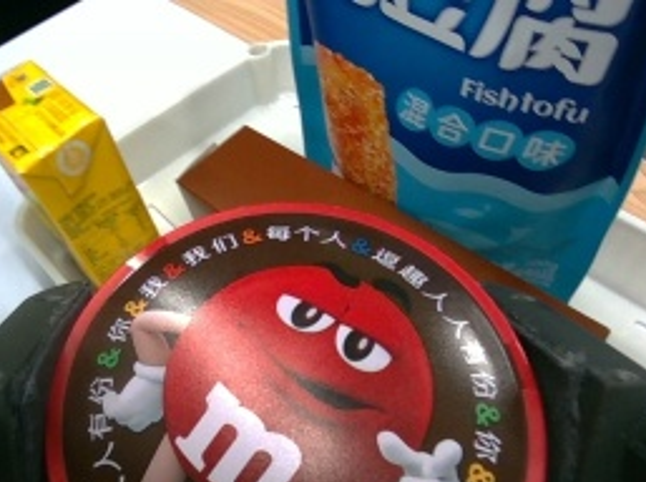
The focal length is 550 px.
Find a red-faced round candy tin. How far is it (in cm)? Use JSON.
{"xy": [292, 402], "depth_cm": 7.4}
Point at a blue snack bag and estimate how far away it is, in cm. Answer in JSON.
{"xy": [519, 114], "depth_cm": 16.8}
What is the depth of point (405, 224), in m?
0.223
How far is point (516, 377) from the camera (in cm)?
7.4
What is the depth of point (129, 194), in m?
0.247
